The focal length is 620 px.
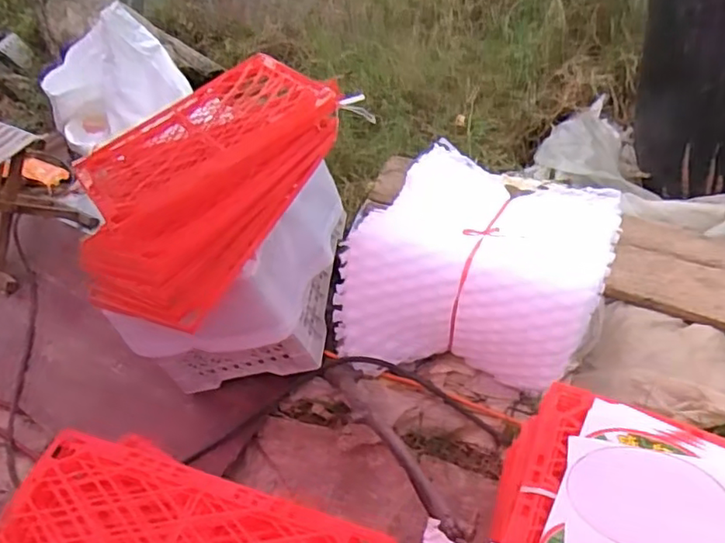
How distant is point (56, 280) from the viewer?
143.4 cm

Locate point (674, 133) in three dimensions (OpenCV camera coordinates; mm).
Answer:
(706, -314, 1399)

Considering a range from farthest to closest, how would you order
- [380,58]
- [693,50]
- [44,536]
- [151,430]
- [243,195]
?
[380,58]
[693,50]
[151,430]
[243,195]
[44,536]

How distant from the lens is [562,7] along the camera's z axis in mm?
1613

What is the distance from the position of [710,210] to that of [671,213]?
0.268 feet

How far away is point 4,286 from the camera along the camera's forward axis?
4.892ft

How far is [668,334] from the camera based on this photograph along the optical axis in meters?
1.066

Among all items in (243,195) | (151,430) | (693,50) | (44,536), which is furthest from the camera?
(693,50)

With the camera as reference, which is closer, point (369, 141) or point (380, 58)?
point (369, 141)

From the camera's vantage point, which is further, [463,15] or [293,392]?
[463,15]

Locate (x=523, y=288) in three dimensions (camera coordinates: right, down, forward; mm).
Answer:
(234, 24, 896)

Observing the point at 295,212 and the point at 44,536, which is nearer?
the point at 44,536

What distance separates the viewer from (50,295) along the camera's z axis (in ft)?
4.681

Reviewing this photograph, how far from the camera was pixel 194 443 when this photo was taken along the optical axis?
43.55 inches

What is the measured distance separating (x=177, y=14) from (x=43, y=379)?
5.485ft

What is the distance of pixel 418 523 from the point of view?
93.2 centimetres

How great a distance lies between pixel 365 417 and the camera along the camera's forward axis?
89.5 centimetres

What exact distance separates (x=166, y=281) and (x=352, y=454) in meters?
0.411

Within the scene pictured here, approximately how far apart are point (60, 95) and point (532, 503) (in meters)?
1.556

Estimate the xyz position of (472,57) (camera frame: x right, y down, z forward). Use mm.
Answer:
(305, -595, 1717)

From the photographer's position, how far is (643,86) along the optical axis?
148.6cm

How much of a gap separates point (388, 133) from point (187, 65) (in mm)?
741

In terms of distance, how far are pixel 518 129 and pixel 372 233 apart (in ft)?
2.611
